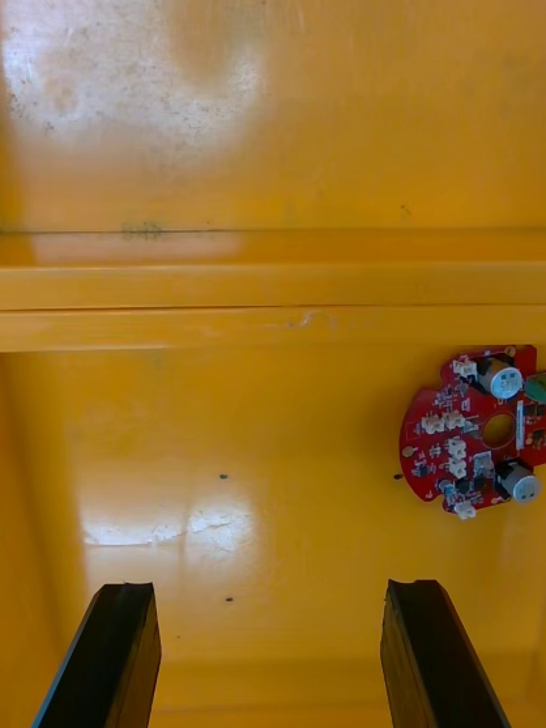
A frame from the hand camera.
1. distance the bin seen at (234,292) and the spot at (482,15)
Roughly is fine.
Somewhere around 16 centimetres.
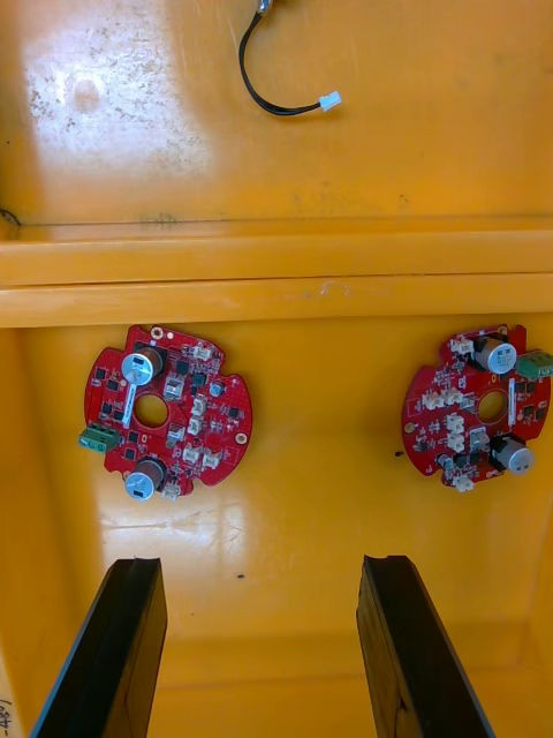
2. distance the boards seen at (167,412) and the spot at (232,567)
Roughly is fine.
Somewhere around 12 centimetres.
